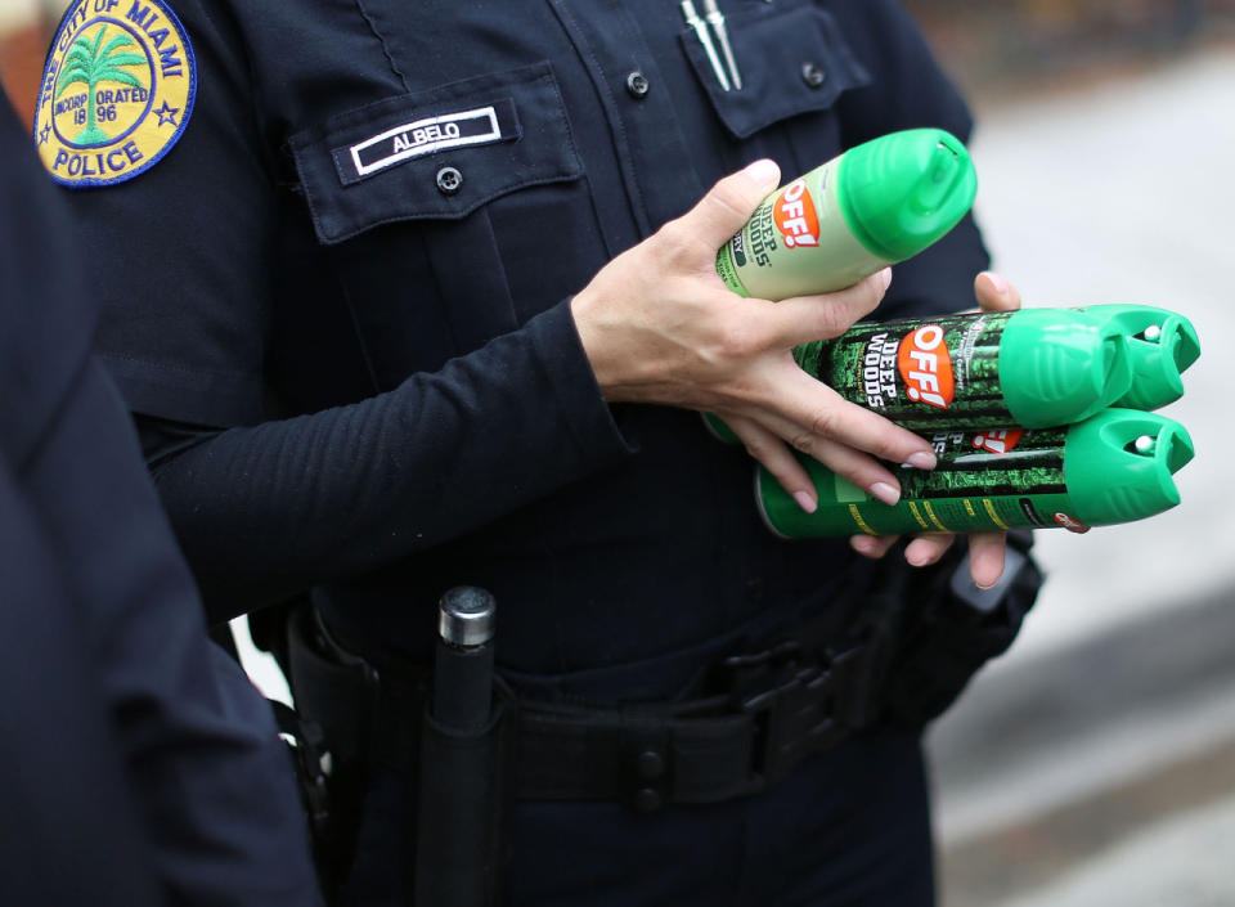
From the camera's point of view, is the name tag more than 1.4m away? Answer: no
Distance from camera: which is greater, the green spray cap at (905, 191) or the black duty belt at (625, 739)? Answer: black duty belt
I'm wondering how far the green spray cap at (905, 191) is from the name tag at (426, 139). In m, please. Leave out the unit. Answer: 0.245
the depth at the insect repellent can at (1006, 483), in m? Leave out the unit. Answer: 0.976
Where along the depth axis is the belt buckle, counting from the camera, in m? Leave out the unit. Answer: 1.103
